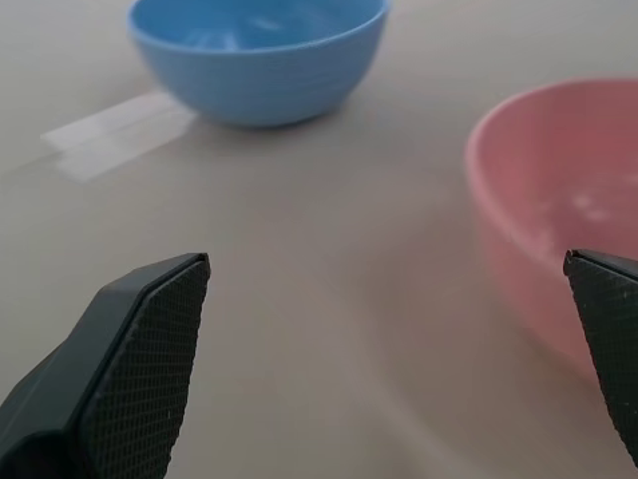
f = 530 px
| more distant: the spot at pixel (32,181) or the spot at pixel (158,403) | the spot at pixel (32,181) |
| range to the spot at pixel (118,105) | 32.1 cm |
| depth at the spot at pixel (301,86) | 25.8 cm |
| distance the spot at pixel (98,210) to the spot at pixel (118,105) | 10.3 cm |
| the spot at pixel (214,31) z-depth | 32.2 cm |
